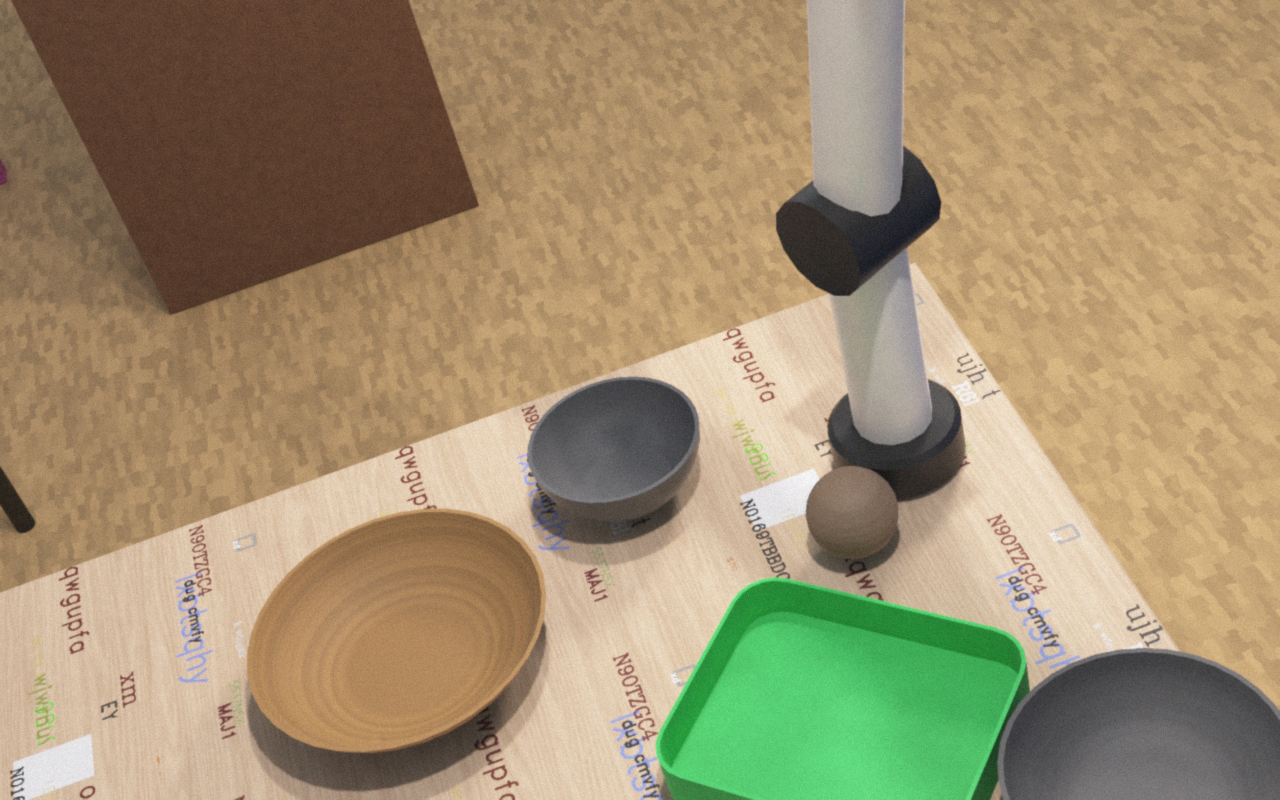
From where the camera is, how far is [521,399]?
8.493ft

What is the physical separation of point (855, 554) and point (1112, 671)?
17.8 centimetres

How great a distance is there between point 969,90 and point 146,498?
1.35 metres

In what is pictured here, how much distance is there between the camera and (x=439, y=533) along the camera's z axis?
1229mm

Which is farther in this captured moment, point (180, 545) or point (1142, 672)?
point (180, 545)

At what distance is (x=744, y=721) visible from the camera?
1.10m

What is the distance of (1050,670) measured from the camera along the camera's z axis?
3.550 feet

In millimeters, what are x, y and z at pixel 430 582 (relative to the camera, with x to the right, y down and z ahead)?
(-136, 118, 1227)

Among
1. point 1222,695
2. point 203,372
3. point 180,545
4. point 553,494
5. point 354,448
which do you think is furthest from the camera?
point 203,372

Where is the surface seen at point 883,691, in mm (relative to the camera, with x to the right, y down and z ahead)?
(140, 168, 1093)

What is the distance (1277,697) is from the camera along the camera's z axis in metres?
1.99

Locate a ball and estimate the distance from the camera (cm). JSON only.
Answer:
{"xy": [852, 512], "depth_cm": 113.6}

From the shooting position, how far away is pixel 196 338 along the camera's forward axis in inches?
112.09

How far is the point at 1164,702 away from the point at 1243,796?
0.07 m

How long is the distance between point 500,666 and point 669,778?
153 millimetres

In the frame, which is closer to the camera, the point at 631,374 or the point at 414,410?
the point at 631,374

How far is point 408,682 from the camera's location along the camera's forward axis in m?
1.17

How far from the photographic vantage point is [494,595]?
1.20m
